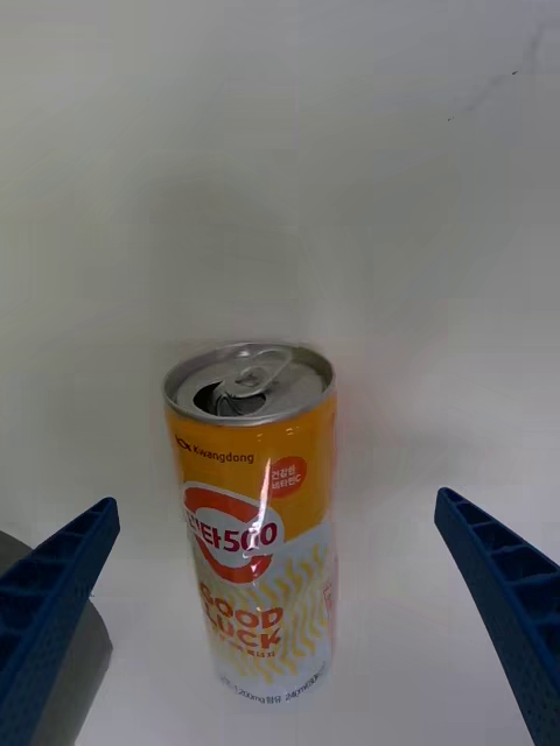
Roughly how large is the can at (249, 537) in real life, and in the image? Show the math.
True size ~ 13.1 cm
Edges: (249, 343), (249, 697)
Apparent size = 697 - 343 = 354 px
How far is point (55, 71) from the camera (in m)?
0.140
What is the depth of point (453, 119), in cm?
12.3
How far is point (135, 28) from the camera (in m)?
0.130
